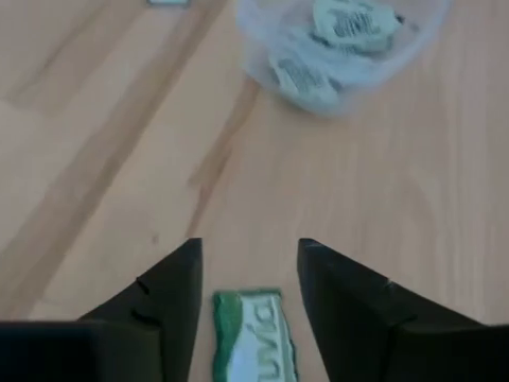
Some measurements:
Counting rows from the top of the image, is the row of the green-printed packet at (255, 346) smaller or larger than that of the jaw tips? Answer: larger
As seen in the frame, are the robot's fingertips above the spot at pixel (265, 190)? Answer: no
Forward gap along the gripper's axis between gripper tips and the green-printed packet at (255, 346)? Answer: 0.8 cm
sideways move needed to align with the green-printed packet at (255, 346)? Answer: right: 0.5 cm
